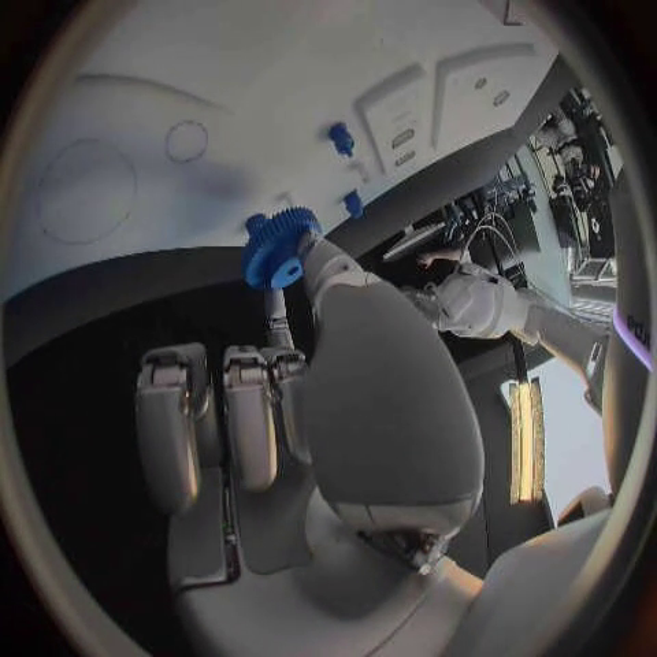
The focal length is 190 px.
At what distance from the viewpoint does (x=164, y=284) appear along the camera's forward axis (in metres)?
0.168

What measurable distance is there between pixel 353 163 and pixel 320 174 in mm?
36

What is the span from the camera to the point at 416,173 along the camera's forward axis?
0.698 feet

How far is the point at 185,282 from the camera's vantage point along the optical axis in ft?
0.638

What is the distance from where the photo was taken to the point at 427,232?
1.312m

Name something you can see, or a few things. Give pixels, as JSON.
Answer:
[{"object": "board", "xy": [163, 97]}, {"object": "gear", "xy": [279, 248]}]

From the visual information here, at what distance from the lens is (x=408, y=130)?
0.391ft

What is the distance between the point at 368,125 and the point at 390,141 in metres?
0.036

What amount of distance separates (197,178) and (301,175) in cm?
8.8

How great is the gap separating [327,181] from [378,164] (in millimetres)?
62

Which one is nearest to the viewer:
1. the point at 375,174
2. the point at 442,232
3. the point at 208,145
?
the point at 208,145

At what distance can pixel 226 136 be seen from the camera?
0.246ft

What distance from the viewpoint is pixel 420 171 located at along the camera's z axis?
0.701 feet

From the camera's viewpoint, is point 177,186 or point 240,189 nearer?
point 177,186

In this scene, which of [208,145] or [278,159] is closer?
[208,145]

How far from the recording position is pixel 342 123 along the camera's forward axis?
104 mm

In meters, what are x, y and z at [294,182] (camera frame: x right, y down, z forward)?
(-0.026, -0.106, 0.148)

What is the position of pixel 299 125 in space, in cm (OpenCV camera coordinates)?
(-1.6, -10.6, 9.3)
